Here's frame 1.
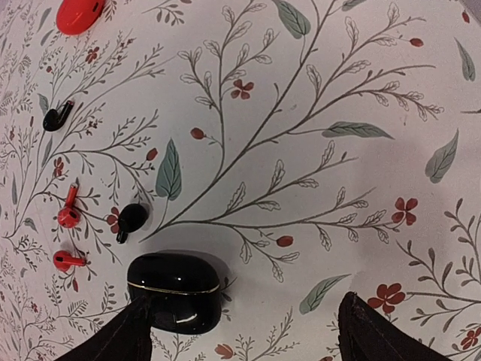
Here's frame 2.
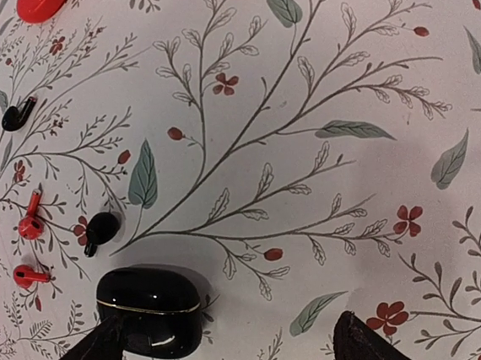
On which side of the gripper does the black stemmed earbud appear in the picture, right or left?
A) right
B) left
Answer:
B
